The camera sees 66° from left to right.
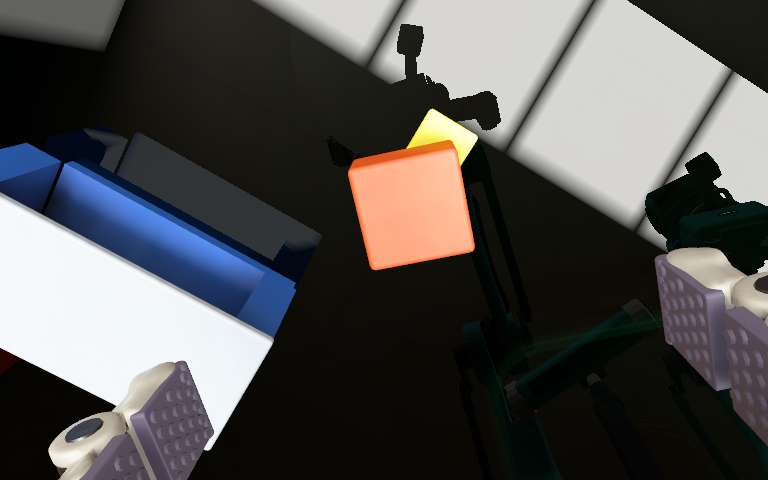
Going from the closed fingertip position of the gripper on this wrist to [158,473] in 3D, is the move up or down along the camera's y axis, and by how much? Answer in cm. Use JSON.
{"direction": "down", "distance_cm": 2.5}

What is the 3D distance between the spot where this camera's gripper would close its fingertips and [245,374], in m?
0.15

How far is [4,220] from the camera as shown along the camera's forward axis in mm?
256

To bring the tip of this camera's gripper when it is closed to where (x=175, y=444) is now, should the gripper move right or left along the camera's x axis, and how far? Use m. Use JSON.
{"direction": "left", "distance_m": 0.057}

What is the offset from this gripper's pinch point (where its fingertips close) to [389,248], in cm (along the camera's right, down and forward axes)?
(-0.6, -2.3, 15.6)

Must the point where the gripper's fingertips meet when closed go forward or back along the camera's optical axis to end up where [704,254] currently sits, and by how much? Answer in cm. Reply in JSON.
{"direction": "back", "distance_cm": 1.9}

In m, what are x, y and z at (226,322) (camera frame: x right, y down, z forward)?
(-0.071, 0.037, 0.266)

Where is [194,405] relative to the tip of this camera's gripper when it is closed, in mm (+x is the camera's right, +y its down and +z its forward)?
(-56, 14, 2)

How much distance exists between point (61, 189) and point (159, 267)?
6.7 centimetres

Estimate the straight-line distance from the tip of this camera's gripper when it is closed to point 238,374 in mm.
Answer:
152

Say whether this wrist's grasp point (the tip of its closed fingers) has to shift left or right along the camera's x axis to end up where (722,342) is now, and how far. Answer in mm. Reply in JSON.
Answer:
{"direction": "right", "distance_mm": 58}

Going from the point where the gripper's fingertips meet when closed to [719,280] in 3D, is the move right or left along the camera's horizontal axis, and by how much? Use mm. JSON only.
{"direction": "right", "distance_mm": 57}

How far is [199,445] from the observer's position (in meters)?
0.15

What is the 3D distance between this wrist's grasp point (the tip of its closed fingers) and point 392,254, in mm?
158

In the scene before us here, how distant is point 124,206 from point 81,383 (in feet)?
0.32

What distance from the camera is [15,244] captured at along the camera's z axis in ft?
0.85

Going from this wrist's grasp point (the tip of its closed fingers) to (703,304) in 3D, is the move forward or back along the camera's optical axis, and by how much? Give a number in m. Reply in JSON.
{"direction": "back", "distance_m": 0.031}

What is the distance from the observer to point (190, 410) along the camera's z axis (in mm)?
146

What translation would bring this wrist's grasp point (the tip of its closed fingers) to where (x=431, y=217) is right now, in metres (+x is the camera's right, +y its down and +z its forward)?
(0.015, -0.038, 0.150)

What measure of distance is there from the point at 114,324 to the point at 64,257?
0.04 metres
